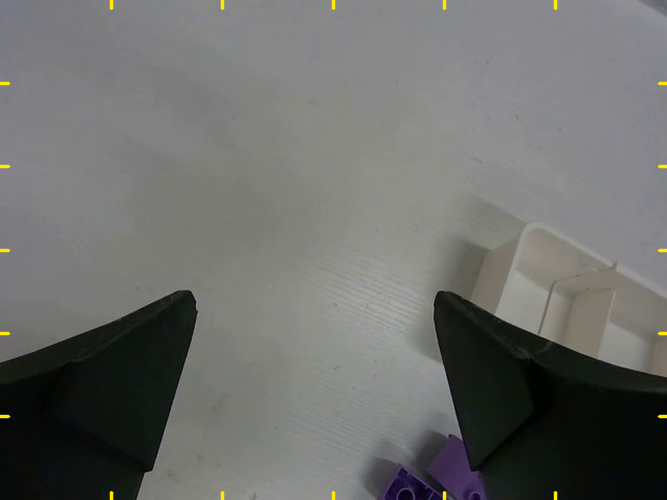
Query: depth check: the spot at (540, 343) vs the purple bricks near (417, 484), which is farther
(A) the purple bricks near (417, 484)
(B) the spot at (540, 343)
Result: A
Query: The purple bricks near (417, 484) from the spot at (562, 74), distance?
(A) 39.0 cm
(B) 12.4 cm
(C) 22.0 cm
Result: A
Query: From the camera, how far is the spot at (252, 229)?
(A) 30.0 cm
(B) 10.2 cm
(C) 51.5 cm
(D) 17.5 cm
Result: A
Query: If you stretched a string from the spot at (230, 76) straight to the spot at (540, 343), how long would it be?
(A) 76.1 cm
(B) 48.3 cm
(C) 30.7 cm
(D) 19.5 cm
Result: C
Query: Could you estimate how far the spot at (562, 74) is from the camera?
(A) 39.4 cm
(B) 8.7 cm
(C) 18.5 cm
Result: A
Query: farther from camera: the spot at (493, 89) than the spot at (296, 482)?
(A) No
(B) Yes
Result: B
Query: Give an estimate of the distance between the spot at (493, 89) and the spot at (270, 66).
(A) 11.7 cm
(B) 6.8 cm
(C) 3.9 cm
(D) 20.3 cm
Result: D
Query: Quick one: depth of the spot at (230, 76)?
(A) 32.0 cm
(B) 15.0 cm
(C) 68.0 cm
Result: A
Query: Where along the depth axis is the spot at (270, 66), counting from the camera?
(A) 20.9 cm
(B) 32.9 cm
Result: B
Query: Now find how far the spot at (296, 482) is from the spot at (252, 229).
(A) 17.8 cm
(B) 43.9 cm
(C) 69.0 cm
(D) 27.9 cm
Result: A
